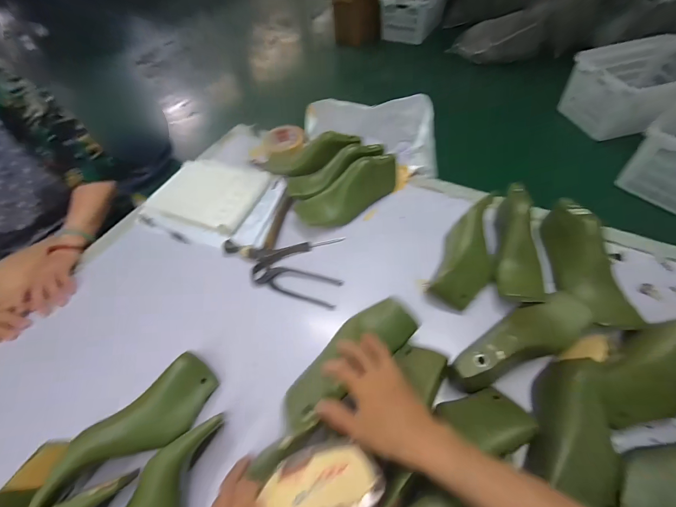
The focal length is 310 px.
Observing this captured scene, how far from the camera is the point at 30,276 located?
58.5cm

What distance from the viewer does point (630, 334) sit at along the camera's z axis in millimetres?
479

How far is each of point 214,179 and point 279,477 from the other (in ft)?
2.033

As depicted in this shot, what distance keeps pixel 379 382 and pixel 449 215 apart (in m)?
0.413

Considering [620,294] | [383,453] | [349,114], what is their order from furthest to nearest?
[349,114], [620,294], [383,453]

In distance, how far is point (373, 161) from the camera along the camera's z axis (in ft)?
2.012

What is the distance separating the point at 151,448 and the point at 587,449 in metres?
0.550

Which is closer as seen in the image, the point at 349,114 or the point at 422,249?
the point at 422,249

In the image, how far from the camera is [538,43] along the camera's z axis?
2160 mm

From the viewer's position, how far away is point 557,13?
1.971 meters

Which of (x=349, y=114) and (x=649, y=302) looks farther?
(x=349, y=114)

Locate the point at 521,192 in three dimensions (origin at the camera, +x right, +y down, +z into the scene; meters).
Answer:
(0.313, -0.105, 0.524)

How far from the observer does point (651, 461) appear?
363mm

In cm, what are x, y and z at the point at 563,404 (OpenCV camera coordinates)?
(28.3, 18.9, 38.5)

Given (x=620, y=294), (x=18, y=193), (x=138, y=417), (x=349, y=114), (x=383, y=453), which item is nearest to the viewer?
(x=383, y=453)

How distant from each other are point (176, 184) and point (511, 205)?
28.16 inches

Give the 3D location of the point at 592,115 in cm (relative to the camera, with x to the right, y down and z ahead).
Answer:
(147.8, -80.5, 178.6)

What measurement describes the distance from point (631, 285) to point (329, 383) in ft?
1.838

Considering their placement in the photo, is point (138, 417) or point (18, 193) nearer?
point (138, 417)

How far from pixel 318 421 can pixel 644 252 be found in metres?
0.642

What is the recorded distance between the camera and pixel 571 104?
1.822 m

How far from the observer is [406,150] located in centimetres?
80.8

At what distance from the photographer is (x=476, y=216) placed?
1.800 ft
